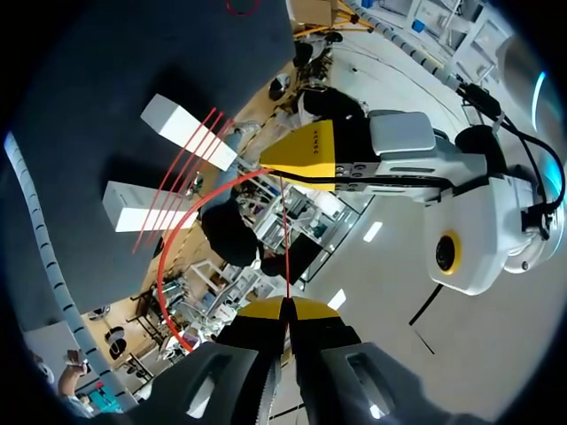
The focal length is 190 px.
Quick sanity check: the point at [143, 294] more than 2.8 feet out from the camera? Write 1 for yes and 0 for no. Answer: 1
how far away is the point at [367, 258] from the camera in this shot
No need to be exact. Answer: Maybe 12 feet.
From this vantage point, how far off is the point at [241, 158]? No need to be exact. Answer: It's roughly 7 feet from the lens.
